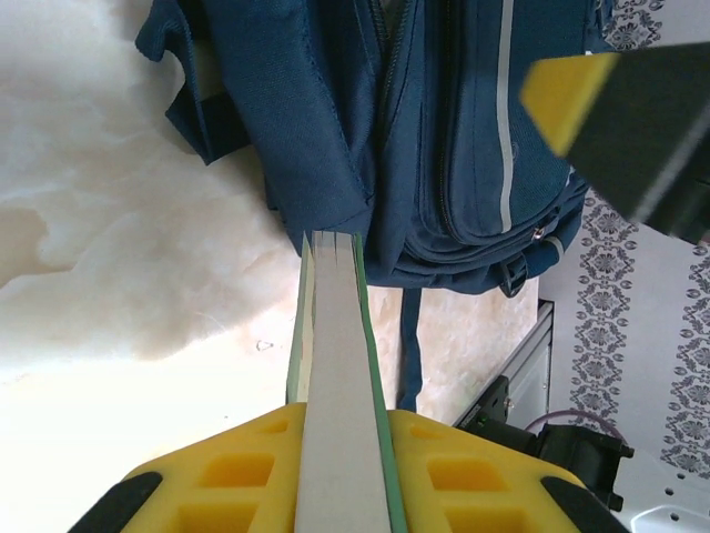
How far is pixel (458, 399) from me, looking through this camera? Roughly 18.0 in from the viewpoint.
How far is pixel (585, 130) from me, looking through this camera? Roughly 5.9 in from the viewpoint.
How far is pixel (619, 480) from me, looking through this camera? Roughly 14.4 in from the viewpoint.
